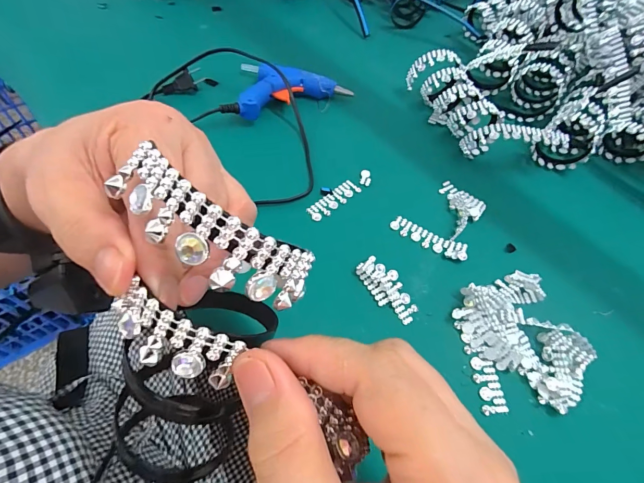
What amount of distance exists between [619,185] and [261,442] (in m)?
0.50

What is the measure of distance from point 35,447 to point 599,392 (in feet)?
1.32

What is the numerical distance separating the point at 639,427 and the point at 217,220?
36.9 centimetres

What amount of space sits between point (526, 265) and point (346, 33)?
1.450 ft

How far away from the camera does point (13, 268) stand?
0.814 ft

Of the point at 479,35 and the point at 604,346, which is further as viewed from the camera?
the point at 479,35

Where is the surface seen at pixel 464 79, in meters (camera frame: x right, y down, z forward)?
(0.172, -0.196, 0.425)

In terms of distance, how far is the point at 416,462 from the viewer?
0.281 ft

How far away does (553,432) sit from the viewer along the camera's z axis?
27.5 centimetres

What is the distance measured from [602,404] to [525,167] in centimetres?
26.1

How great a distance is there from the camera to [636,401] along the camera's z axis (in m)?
0.29

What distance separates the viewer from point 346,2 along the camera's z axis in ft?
2.00

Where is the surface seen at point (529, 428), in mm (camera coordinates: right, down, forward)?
(161, 145, 275)

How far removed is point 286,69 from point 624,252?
1.445 ft

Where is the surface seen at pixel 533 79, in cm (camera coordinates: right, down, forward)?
(30.9, -23.6, 51.4)

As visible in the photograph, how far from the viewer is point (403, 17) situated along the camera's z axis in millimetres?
600

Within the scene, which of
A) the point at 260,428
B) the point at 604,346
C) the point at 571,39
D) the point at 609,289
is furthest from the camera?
the point at 571,39

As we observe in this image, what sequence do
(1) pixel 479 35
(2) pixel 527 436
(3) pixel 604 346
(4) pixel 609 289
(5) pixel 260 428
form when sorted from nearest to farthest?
(5) pixel 260 428 → (2) pixel 527 436 → (3) pixel 604 346 → (4) pixel 609 289 → (1) pixel 479 35

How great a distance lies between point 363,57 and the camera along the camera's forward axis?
0.52 metres

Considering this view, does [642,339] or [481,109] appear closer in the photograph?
[642,339]

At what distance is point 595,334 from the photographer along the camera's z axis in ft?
1.04

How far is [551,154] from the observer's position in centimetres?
44.1
